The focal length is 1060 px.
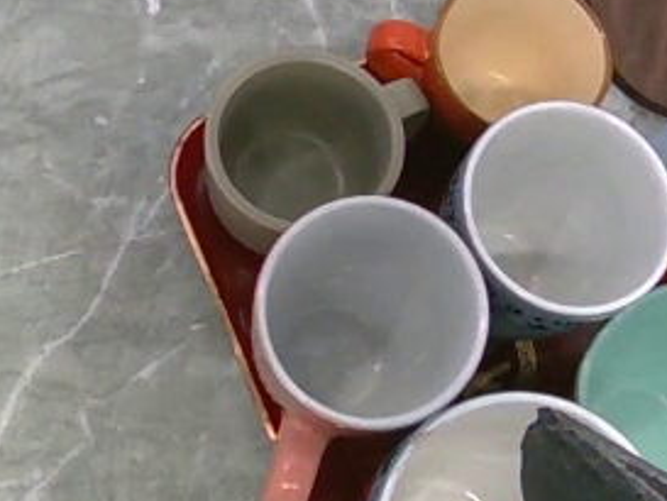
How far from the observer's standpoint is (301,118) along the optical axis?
385 millimetres

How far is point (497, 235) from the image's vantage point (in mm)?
348

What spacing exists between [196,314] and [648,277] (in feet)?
0.528

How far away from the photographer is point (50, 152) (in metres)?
0.399

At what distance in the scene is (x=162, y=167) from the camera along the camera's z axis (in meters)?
0.404

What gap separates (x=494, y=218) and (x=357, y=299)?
0.174 feet

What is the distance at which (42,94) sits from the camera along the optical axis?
1.328ft

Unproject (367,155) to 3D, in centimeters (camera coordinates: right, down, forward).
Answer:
(1.1, -3.4, 38.0)

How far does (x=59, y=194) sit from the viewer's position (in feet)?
1.295

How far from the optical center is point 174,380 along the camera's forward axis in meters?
0.382

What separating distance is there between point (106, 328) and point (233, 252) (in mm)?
55

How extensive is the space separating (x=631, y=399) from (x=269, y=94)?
174mm

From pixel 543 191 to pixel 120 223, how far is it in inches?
6.12

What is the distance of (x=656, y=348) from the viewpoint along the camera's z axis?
37.3 centimetres

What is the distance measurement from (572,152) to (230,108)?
11.4cm

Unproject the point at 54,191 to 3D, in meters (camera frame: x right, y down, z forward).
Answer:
(-0.106, -0.022, 0.395)

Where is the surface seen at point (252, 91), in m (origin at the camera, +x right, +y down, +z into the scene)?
(-0.028, -0.054, 0.365)

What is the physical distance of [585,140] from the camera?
34.1 centimetres
